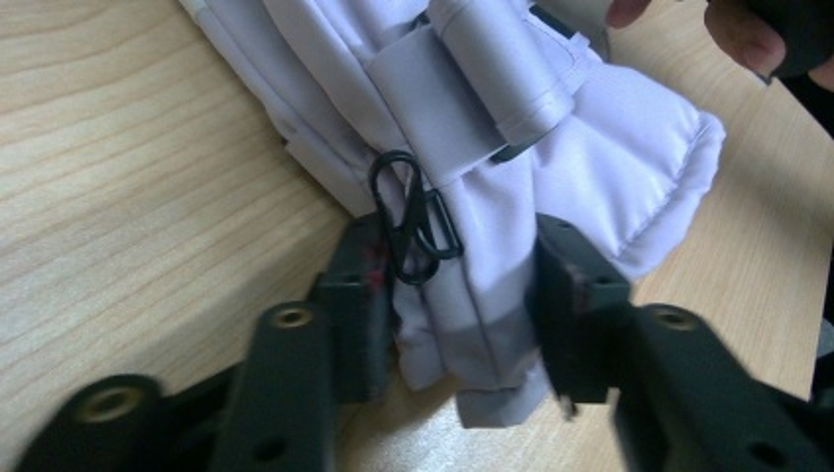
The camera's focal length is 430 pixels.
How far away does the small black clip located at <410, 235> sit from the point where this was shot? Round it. About 9 centimeters.
